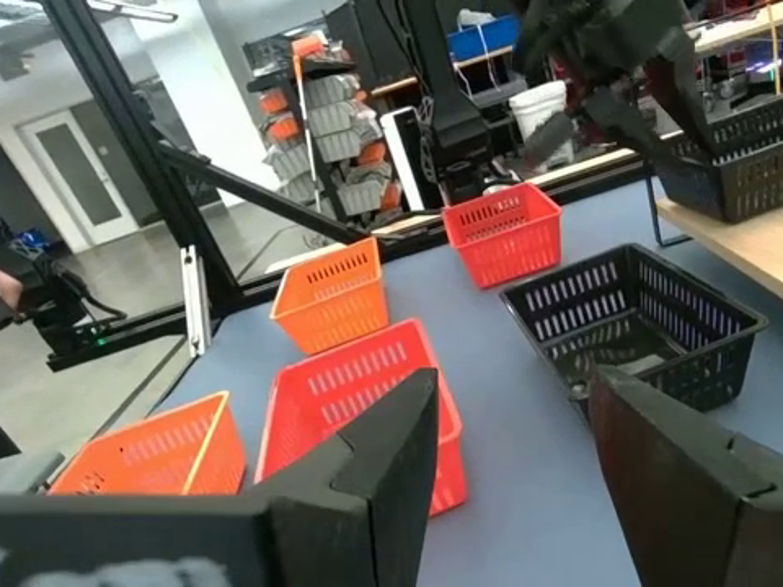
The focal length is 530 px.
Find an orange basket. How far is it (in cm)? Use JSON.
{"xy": [175, 455], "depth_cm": 38.8}
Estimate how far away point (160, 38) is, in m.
3.91
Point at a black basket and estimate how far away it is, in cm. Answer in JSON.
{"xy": [617, 310], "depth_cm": 41.5}
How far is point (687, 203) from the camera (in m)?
0.44
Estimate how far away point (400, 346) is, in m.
0.39
